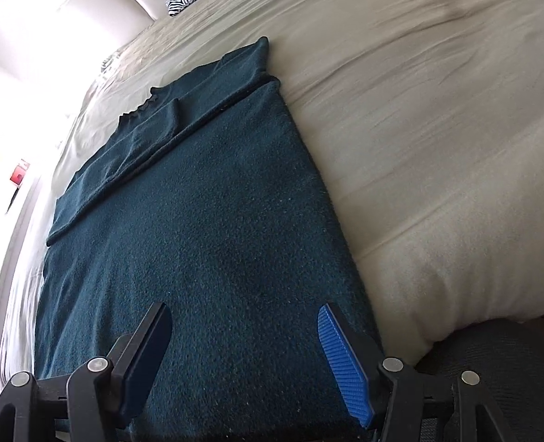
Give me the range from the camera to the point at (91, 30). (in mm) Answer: 1312 millimeters
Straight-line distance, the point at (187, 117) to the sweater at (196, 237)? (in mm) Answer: 210 millimeters
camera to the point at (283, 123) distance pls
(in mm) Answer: 254 millimeters
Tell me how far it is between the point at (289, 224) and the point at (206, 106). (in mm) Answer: 240 millimeters
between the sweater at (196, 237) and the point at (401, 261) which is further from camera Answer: The sweater at (196, 237)
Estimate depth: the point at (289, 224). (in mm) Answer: 199 millimeters
